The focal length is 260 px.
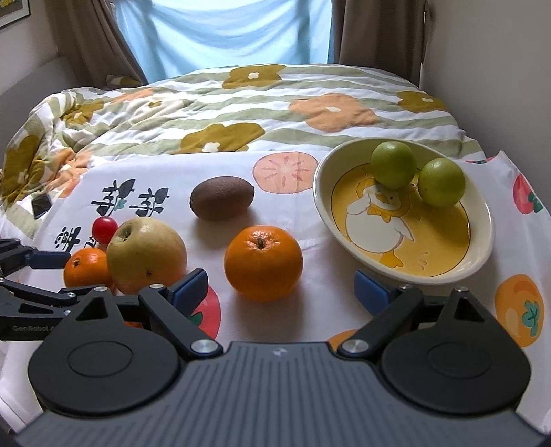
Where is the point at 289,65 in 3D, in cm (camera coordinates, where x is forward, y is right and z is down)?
(107.7, 5.0, -69.9)

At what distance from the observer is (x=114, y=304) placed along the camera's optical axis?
0.071 metres

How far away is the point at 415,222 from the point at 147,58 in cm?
176.2

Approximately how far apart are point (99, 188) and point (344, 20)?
1.366 metres

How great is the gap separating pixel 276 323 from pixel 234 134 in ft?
2.059

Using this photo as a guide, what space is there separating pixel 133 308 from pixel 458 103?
130.2 centimetres

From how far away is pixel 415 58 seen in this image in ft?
3.558

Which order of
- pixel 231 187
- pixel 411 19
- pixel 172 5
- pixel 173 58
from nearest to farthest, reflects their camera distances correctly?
pixel 231 187 → pixel 411 19 → pixel 172 5 → pixel 173 58

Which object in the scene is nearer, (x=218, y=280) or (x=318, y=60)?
(x=218, y=280)

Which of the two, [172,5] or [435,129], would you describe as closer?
[435,129]

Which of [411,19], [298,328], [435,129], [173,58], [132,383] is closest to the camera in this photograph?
[132,383]

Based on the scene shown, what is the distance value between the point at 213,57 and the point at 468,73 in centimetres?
138.9

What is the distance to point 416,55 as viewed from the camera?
1068 mm

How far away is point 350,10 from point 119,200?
4.472 ft

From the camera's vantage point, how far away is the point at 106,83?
1282 mm

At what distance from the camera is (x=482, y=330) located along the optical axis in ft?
0.168

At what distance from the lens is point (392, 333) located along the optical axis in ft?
0.208

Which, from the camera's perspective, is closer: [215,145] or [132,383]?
[132,383]

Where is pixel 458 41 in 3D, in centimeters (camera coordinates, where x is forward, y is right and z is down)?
(72.9, 80.1, -76.5)

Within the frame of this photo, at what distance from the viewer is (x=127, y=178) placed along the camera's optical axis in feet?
1.069

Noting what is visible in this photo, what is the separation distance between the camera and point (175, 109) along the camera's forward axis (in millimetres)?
898

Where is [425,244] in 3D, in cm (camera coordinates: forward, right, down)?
(22.3, 14.5, 3.2)

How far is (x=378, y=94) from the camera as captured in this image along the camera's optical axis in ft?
2.901
